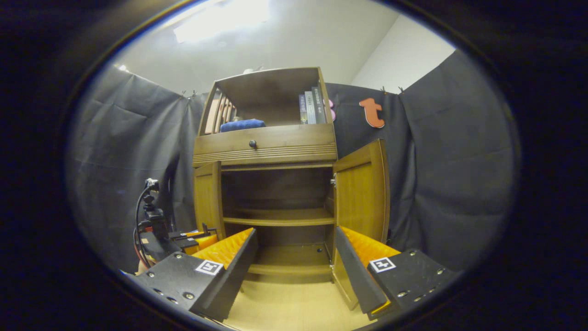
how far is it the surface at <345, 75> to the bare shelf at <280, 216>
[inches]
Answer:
102.4 in
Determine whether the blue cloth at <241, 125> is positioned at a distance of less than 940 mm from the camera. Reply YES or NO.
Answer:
YES
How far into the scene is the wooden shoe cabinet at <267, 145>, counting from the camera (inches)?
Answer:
18.0 in
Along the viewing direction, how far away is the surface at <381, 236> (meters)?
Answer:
0.172 m
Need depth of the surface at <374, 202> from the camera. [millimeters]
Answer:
206 mm
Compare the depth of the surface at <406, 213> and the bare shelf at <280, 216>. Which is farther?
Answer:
the surface at <406, 213>
